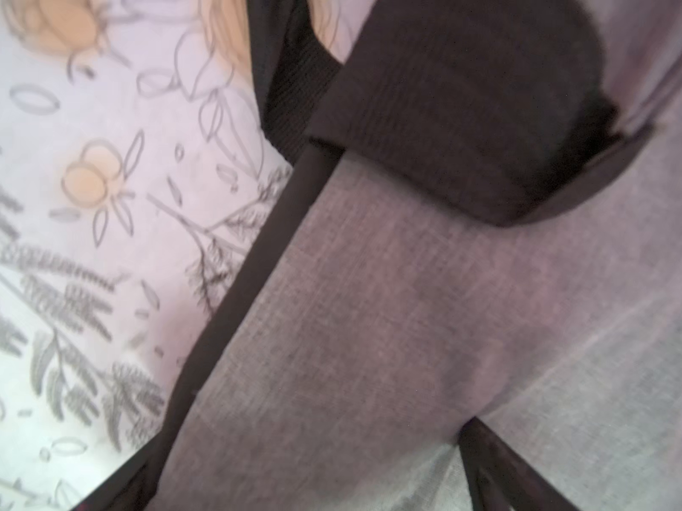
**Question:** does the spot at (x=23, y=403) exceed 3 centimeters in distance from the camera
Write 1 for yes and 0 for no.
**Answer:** 1

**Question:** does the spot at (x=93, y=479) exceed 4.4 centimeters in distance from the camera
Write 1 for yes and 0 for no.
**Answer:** 1

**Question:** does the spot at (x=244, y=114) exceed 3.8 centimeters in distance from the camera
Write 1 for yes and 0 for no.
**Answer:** 1

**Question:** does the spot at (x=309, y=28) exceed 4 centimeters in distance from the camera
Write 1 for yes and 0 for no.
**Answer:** 1

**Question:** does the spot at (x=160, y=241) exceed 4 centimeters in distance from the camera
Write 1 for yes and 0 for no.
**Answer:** 1

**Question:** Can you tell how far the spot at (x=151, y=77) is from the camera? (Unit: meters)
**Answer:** Roughly 0.078 meters.

